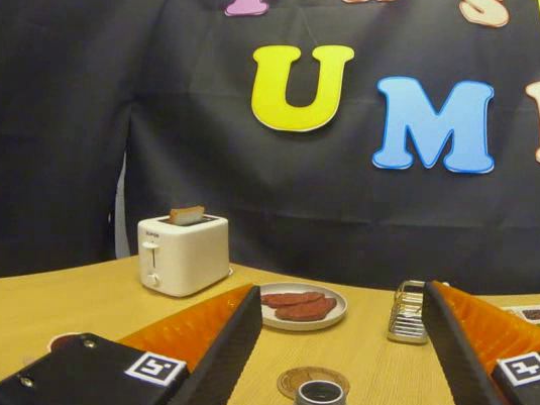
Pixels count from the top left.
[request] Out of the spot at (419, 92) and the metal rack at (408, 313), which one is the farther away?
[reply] The spot at (419, 92)
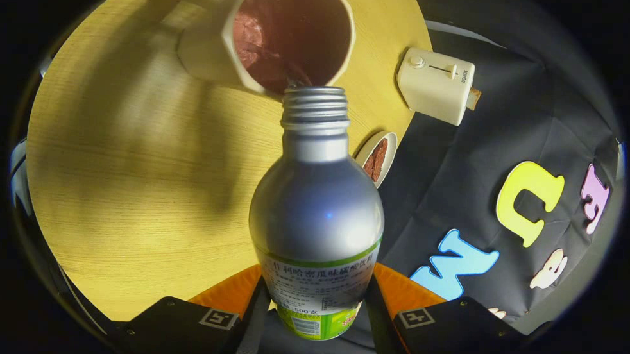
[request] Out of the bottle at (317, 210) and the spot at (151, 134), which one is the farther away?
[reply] The spot at (151, 134)
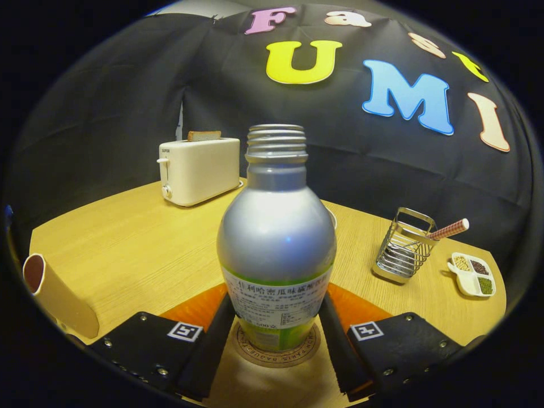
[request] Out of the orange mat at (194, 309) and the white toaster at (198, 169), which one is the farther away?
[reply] The white toaster
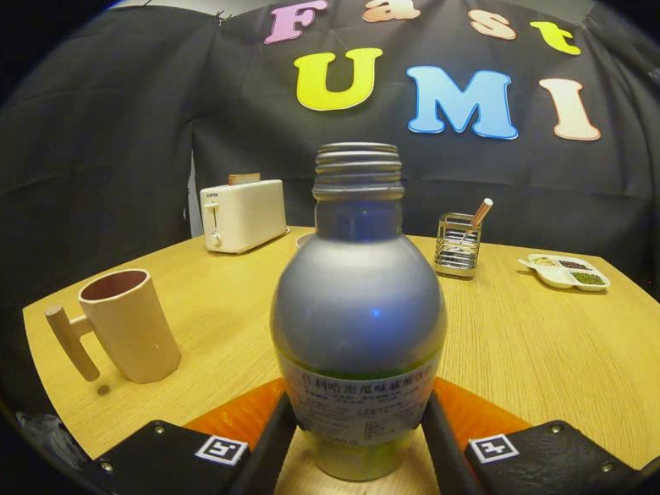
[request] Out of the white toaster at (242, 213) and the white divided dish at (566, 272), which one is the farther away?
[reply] The white toaster
